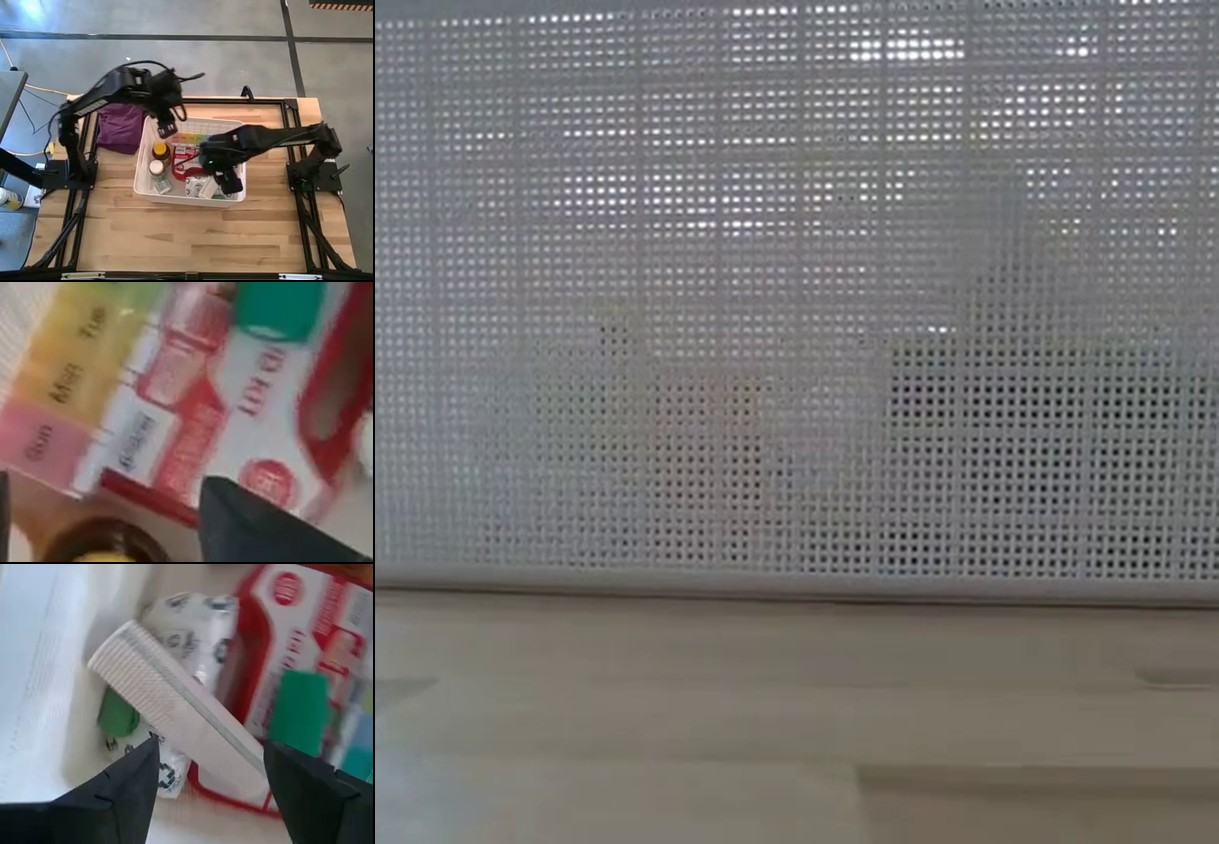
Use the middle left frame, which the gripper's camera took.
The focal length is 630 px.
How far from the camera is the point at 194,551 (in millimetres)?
336

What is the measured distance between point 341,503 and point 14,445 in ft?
0.73

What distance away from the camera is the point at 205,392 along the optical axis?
0.34 metres

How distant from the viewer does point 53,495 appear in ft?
1.06

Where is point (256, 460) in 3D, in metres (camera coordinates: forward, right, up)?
(0.342, 0.034, -0.020)

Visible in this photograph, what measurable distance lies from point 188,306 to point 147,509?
0.11m

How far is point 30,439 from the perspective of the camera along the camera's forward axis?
0.971ft

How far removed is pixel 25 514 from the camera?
33.2 cm

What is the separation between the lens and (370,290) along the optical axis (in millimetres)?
360

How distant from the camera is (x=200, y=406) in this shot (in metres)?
0.34

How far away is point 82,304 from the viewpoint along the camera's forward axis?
11.96 inches

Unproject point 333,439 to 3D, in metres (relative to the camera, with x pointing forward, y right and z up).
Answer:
(0.352, 0.074, -0.009)

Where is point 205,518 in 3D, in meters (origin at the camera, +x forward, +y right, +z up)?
(0.109, 0.003, -0.016)

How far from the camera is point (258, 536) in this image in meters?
0.09

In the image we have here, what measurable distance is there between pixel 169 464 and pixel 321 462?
80 millimetres
